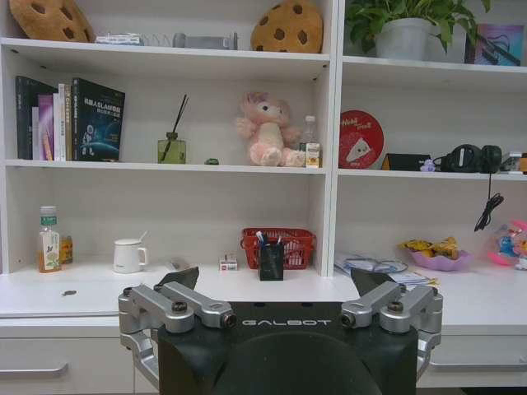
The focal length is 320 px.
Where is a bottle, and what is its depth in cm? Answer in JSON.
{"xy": [48, 234], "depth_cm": 98.2}
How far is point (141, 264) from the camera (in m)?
1.024
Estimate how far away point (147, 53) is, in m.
0.947
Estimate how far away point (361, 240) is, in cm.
128.1
